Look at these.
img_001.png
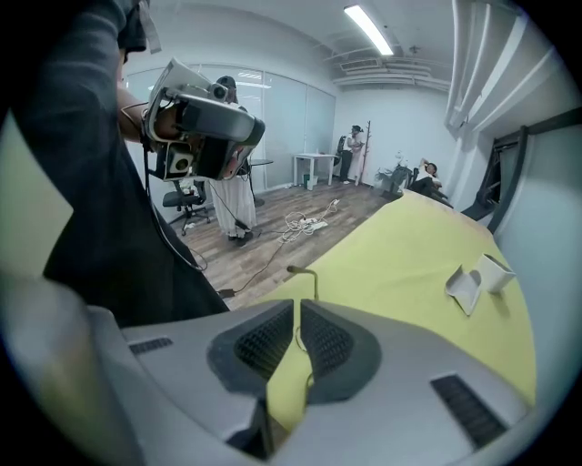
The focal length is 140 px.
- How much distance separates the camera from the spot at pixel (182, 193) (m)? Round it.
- The depth at the spot at pixel (182, 193) is 1.5 meters.
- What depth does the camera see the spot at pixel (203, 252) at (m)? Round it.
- The spot at pixel (203, 252) is at a depth of 1.3 meters.
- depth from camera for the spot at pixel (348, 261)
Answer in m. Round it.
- The range from the camera to the spot at pixel (348, 261) is 0.3 meters.
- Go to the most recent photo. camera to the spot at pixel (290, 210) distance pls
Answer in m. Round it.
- The spot at pixel (290, 210) has a depth from the camera of 2.1 meters.
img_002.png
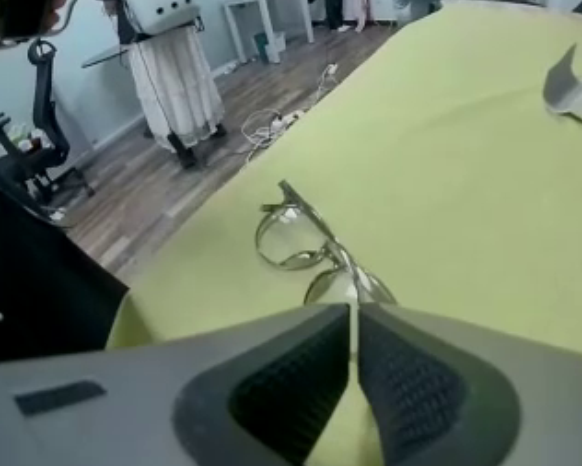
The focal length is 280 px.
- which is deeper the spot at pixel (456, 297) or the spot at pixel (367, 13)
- For the spot at pixel (456, 297) versus the spot at pixel (367, 13), the deeper object is the spot at pixel (367, 13).
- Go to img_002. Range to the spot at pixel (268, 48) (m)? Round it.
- The image puts the spot at pixel (268, 48) at a depth of 2.5 meters.
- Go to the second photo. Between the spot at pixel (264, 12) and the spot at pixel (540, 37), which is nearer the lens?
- The nearer to the camera, of the spot at pixel (540, 37) and the spot at pixel (264, 12), is the spot at pixel (540, 37).
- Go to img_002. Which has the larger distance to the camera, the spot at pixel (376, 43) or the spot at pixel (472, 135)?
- Out of the spot at pixel (376, 43) and the spot at pixel (472, 135), the one further from the camera is the spot at pixel (376, 43).
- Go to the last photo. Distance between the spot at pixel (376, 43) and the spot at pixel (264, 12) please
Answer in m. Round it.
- The distance of the spot at pixel (376, 43) from the spot at pixel (264, 12) is about 1.3 meters.
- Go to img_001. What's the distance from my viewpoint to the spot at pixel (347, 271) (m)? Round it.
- The depth of the spot at pixel (347, 271) is 0.3 meters.
